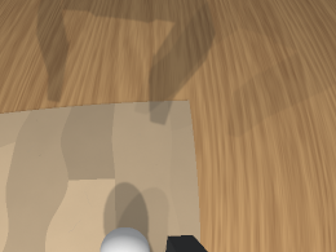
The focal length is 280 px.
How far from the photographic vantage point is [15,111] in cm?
22.9

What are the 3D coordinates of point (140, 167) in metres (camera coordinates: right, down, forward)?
(-0.020, 0.030, 0.199)

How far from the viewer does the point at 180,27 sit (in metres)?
0.292

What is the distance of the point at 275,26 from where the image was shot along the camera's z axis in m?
0.301

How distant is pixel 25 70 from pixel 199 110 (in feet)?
0.595

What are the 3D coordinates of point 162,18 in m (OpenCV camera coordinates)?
(-0.002, -0.121, 0.301)

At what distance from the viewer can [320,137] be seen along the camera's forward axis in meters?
0.219

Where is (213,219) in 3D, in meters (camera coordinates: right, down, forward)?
(0.033, 0.061, 0.180)

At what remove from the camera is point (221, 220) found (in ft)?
0.589

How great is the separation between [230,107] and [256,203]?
0.082m

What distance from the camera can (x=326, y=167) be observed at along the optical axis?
20.4 centimetres

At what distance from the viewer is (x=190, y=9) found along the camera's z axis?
1.025 feet

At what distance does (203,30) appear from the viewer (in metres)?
0.290

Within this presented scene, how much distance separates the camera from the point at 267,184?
19.5 centimetres
